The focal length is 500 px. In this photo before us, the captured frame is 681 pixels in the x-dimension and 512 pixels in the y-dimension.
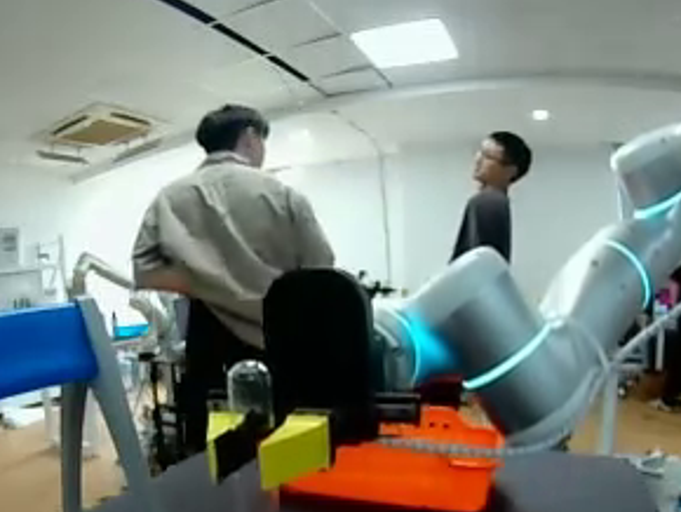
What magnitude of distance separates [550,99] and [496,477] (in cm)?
398.7

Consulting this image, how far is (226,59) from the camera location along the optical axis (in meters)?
3.26

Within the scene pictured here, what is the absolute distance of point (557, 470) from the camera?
0.63m

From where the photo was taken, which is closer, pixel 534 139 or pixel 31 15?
pixel 31 15

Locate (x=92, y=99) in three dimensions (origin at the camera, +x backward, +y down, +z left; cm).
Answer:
(-341.5, -132.3, 179.5)

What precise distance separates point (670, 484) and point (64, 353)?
2.50 metres

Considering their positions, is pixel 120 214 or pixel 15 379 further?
pixel 120 214

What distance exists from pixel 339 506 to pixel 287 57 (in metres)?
3.32

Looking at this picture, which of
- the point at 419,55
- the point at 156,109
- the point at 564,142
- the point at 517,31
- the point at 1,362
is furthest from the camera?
the point at 564,142

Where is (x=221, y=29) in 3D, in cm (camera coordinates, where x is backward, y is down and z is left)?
(-281.0, -144.0, 63.7)

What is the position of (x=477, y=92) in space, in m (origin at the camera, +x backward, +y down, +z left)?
(-3.883, -1.390, -1.148)

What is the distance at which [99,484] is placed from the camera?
229.9cm

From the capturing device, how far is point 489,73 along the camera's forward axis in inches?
145.03

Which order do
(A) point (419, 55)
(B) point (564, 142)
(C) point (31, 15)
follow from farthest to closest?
(B) point (564, 142) → (A) point (419, 55) → (C) point (31, 15)

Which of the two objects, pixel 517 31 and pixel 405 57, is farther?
pixel 405 57

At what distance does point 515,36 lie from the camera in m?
3.04

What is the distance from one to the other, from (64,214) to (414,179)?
3.81 metres

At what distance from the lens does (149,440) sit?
2.71 m

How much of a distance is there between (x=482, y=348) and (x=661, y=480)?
223.0 centimetres

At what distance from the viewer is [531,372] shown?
1.364 feet

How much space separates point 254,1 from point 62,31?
42.85 inches

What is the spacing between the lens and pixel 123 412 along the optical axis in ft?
1.26

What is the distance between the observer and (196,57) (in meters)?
3.13
